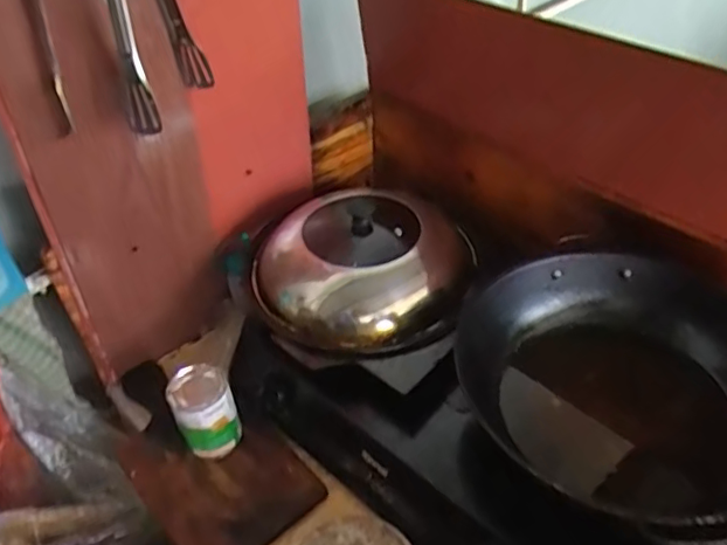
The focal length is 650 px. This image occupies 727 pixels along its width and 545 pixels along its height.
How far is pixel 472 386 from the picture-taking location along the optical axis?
0.729 meters

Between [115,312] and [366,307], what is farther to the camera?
[115,312]

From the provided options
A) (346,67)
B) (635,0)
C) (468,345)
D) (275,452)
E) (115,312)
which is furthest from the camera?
(635,0)

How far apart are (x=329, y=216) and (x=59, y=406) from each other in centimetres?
45.0

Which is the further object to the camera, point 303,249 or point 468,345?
point 303,249

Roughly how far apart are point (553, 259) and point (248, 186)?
43.7cm

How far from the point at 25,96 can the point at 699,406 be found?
78.6 cm

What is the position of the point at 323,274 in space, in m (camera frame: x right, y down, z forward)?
(-0.055, 0.002, 0.885)

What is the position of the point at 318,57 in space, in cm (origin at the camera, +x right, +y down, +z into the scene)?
(-7.1, -33.8, 102.5)

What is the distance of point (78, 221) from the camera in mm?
821

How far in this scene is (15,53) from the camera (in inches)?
24.43

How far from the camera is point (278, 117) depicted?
0.890 meters

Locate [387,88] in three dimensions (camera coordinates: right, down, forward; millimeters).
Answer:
(37, -285, 1009)

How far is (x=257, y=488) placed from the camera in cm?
81.1

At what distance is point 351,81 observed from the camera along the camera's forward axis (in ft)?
3.602

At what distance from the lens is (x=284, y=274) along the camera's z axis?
2.888 ft

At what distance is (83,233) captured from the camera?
32.87 inches

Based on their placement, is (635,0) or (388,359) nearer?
(388,359)

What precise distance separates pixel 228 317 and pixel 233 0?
480 mm

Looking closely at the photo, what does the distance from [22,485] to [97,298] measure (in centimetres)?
27.9

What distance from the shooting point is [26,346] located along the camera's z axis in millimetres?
827

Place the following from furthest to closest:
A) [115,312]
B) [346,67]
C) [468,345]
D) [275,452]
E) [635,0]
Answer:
[635,0] > [346,67] > [115,312] > [275,452] > [468,345]

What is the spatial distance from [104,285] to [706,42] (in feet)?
6.134
